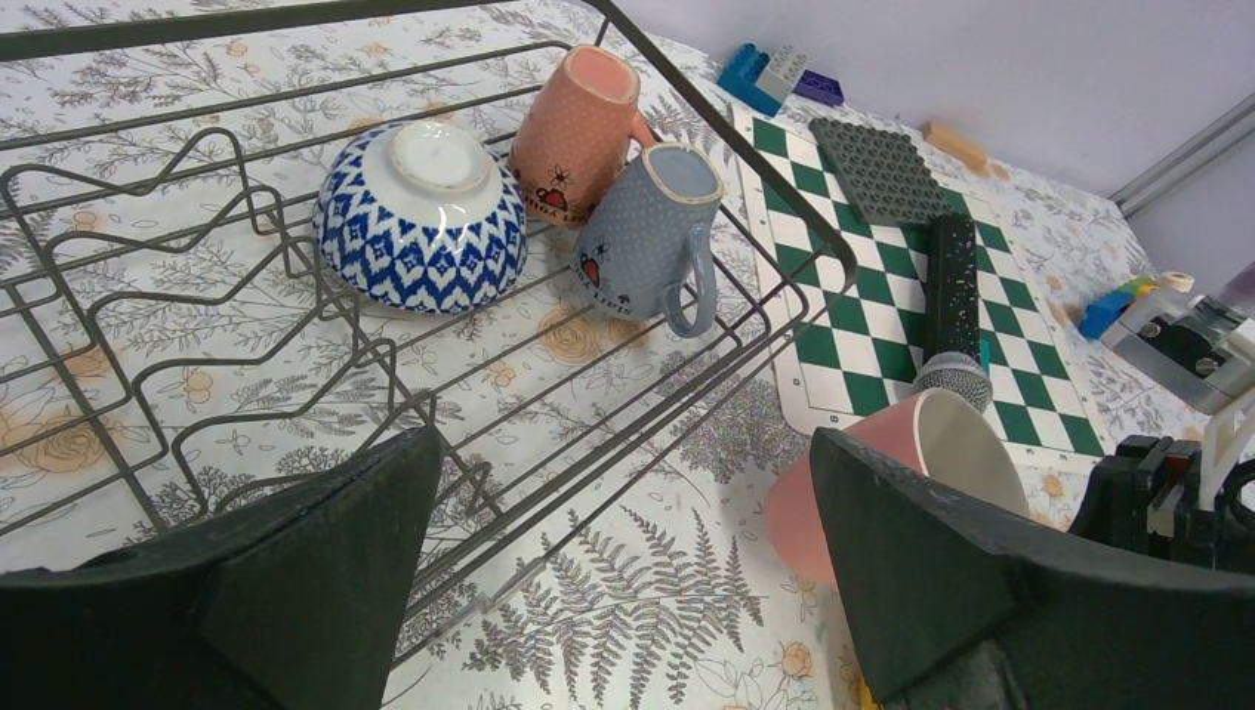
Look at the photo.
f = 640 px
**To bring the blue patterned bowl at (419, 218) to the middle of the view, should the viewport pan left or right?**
left

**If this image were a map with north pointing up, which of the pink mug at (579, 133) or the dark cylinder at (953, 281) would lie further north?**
the pink mug

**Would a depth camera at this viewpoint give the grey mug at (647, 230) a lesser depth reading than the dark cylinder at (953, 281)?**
yes

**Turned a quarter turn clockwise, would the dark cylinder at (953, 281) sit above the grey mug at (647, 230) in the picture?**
no

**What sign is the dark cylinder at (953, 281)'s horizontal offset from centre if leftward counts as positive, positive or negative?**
negative

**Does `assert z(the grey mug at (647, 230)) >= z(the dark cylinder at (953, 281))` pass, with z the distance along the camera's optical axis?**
no

